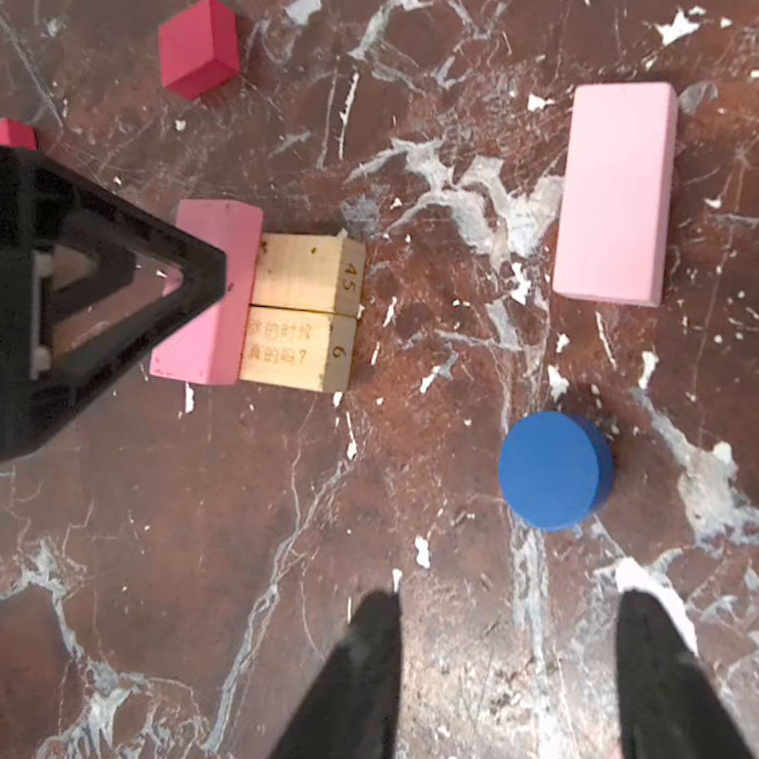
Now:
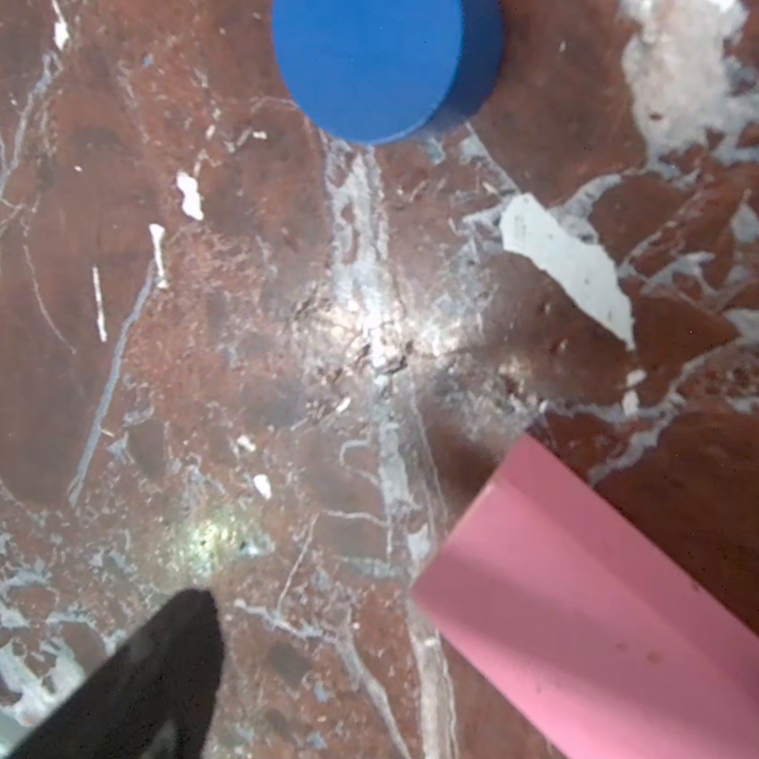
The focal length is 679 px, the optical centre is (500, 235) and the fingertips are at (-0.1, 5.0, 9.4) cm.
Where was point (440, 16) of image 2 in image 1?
[586, 461]
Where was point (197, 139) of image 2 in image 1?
[431, 516]
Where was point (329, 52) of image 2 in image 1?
[539, 484]
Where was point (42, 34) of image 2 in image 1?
[339, 449]
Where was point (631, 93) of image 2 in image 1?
[683, 503]
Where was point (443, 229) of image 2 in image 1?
[581, 577]
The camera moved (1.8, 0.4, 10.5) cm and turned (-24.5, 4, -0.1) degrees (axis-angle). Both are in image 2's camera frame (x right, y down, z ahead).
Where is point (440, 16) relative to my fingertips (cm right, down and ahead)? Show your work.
In image 1: (586, 461)
Lens distortion: small, but non-square pixels can throw off triangulation
Estimated depth ≈ 8.9 cm
Right of the camera ≈ -0.8 cm
Down from the camera ≈ -2.7 cm
Offset = (right, down, depth) − fingertips = (-0.8, -2.7, 8.9) − (-0.1, 5.0, 9.4) = (-0.7, -7.7, -0.5) cm
Between the fingers? no
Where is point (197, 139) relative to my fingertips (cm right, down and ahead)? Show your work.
In image 1: (431, 516)
Lens distortion: small
With the camera's turn undone = (431, 516) rotated by (24.5, -4, 0.1) degrees = (389, 212)
Shift in x = 389 − 197 = 192 px
Pixels from centre = 389 − 500 = -111 px
Depth = (focal length × move right − pixels from centre × move ahead) ÷ shift = (679 × 1.8 − (-111) × 10.5) ÷ 192 = (1222.2 − (-1165.5)) ÷ 192 = 2387.7 ÷ 192 = 12.4 cm
Right of the camera ≈ -5.5 cm
Down from the camera ≈ -1.6 cm
Offset = (right, down, depth) − fingertips = (-5.5, -1.6, 12.4) − (-0.1, 5.0, 9.4) = (-5.4, -6.6, 3.0) cm
Between the fingers? no
